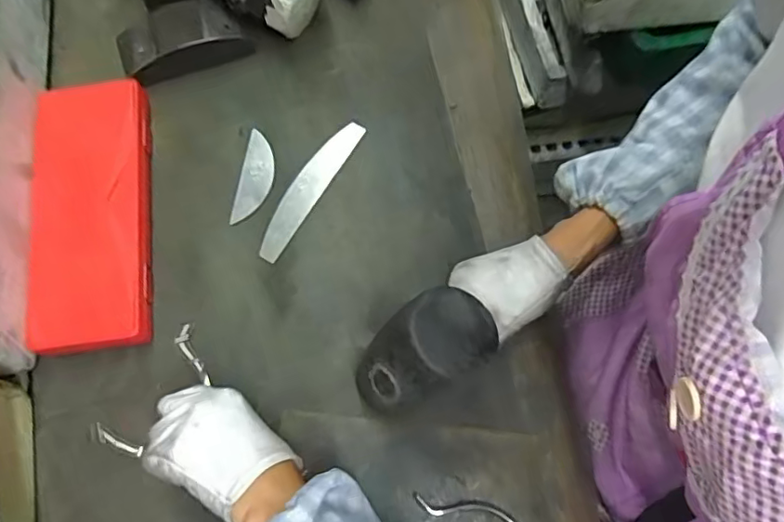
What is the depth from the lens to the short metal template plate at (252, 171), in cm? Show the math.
Edge pixels: (258, 130), (235, 225)
True span parallel to the image plane ≈ 9.1 cm
Span in the image = √((258 - 235)² + (225 - 130)²) = 98 px
Focal length ≈ 560 px
Depth = focal length × true span / span in the image = 560 × 9.1 / 98 = 52.0 cm
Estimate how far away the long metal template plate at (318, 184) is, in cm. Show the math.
Edge pixels: (355, 122), (260, 258)
True span parallel to the image plane ≈ 15.2 cm
Span in the image = √((355 - 260)² + (258 - 122)²) = 166 px
Depth = focal length × true span / span in the image = 560 × 15.2 / 166 = 51.3 cm
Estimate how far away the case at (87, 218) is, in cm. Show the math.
Edge pixels: (85, 84), (89, 352)
True span parallel to the image plane ≈ 23.6 cm
Span in the image = √((89 - 85)² + (352 - 84)²) = 268 px
Depth = focal length × true span / span in the image = 560 × 23.6 / 268 = 49.3 cm
